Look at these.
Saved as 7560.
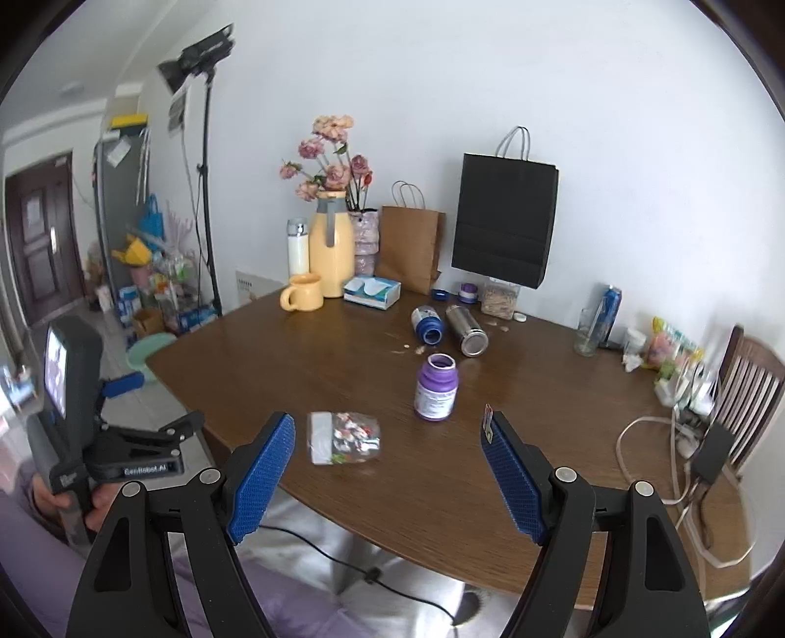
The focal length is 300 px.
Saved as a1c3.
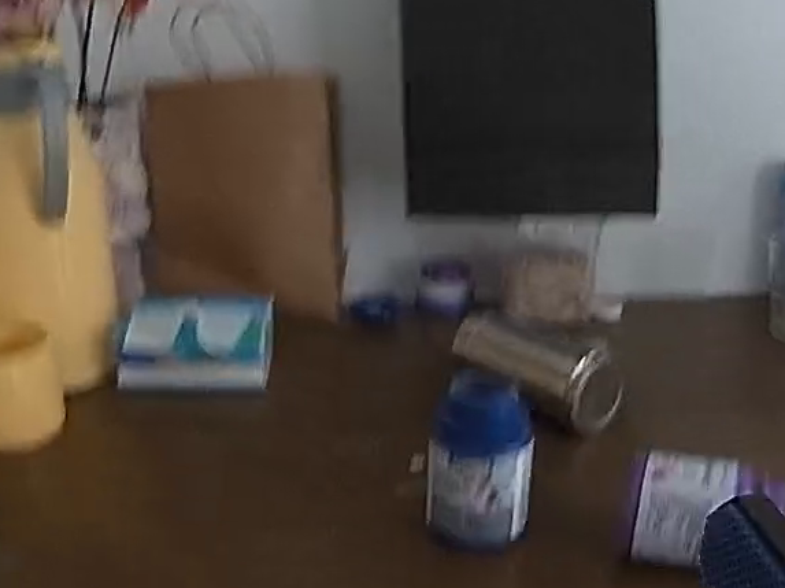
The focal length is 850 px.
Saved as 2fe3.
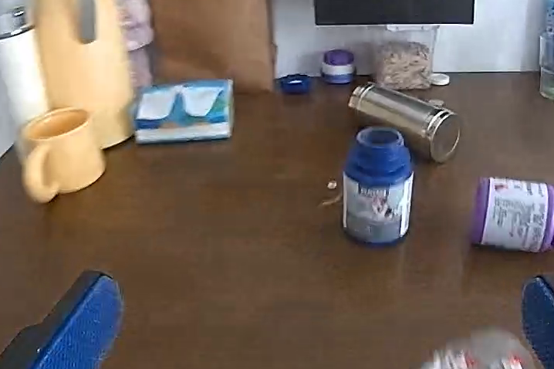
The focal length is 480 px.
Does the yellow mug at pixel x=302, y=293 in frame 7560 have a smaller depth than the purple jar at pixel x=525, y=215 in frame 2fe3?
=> No
